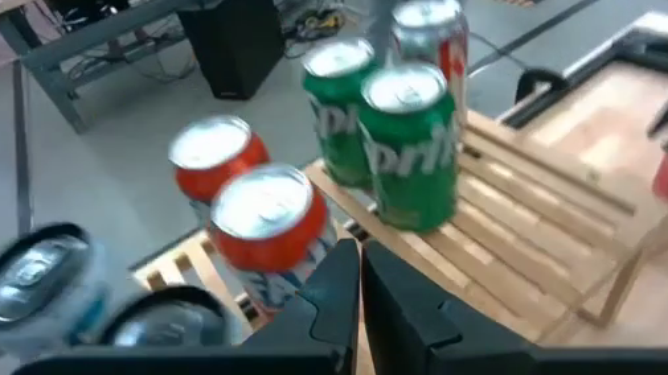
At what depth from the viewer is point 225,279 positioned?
0.363 metres

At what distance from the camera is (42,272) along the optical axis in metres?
0.177

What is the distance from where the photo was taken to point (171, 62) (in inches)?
119.54

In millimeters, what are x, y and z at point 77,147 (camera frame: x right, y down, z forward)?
(-1569, -246, 2548)

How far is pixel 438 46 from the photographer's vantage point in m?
0.342

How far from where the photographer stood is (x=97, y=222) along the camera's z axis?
6.672 feet

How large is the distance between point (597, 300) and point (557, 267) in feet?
0.599

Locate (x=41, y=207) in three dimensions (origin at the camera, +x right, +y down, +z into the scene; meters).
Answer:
(-1.546, 0.109, 2.196)

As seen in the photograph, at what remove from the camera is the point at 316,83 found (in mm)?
320

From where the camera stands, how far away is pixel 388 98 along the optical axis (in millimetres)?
274

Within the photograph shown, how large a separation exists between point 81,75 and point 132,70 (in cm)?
49.6

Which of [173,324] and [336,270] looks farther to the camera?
[173,324]

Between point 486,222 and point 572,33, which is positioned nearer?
point 486,222

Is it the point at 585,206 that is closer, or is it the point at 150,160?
the point at 585,206

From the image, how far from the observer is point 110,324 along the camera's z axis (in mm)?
149

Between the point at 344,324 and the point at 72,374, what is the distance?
0.038 m

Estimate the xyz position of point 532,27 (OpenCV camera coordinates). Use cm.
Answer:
(111.4, -90.5, 242.5)

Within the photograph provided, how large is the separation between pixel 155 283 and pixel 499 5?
285.8 cm

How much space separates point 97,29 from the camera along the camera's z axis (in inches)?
93.19

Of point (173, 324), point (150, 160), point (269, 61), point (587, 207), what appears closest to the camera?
point (173, 324)

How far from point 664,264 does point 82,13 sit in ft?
9.725

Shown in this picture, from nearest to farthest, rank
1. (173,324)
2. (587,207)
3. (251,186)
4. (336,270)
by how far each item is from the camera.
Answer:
(336,270) < (173,324) < (251,186) < (587,207)

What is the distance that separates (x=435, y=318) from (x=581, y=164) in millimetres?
359
